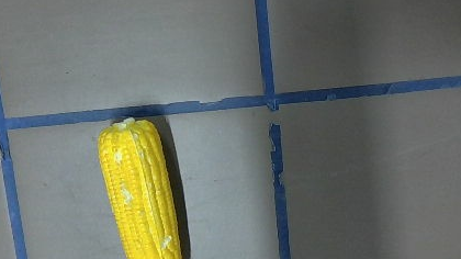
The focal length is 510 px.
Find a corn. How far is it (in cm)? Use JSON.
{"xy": [132, 158], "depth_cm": 40.6}
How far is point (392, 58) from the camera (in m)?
0.441
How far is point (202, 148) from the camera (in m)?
0.454
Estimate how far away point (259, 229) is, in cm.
46.5
